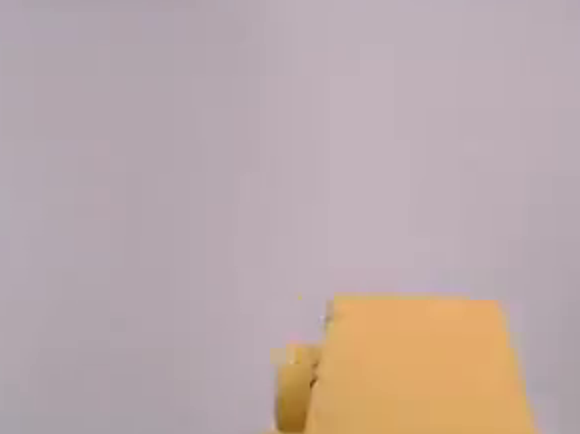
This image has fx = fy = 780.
Q: Need the farther of point (133, 373) and point (541, 101) from the camera.
A: That's point (541, 101).
Q: Range to point (487, 95) (centimetres)?
A: The depth is 41.6 cm.
Q: Judging from the image, how far is point (97, 137) from point (523, 81) (centimetres)?
A: roughly 22.7 cm
Q: If I'm looking through this camera, how far away is point (97, 137) (centimetres)?
A: Roughly 39.3 cm from the viewpoint.
Q: How far is it from point (487, 95) over to point (241, 93) (centimetres)?
A: I get 13.2 cm.
Q: If I drew a straight line from point (181, 43) to point (541, 101), how long would it be (centimetres)?
A: They're about 19.7 cm apart.
Q: How far away from the viewer does point (181, 43) sit (centimetres)?
A: About 42.5 cm.
